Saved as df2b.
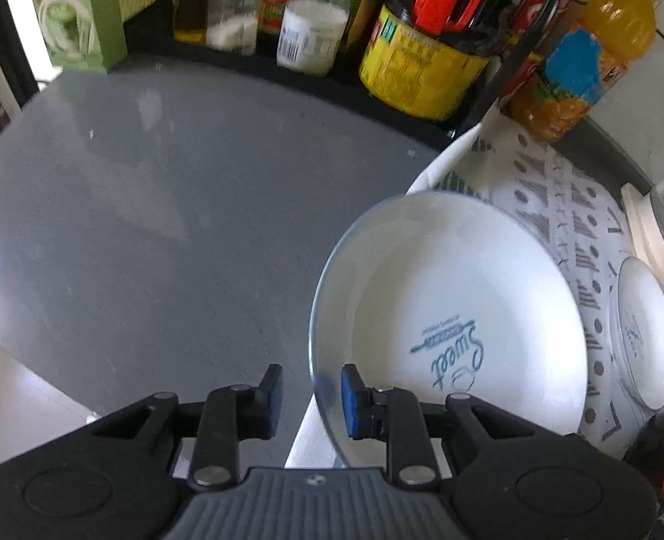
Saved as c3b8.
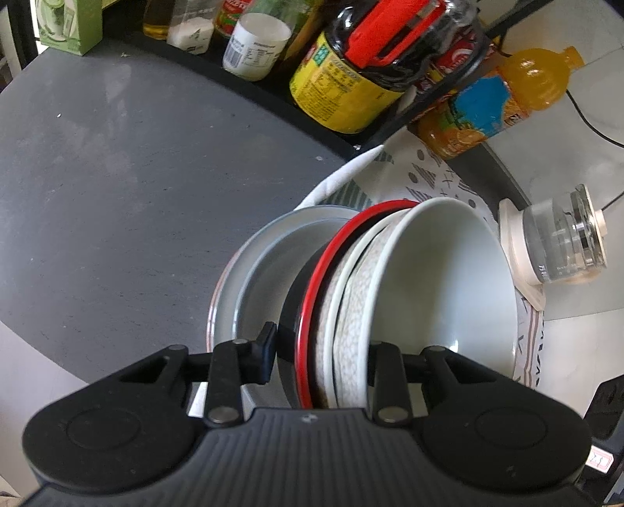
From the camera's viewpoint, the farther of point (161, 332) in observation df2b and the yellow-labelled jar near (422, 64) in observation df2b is the yellow-labelled jar near (422, 64) in observation df2b.
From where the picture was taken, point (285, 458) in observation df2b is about 7.3 inches away.
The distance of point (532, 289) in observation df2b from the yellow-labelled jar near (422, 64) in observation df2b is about 7.5 inches.
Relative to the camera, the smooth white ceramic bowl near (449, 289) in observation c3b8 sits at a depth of 7.7 inches.
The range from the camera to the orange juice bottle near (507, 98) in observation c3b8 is 10.2 inches.
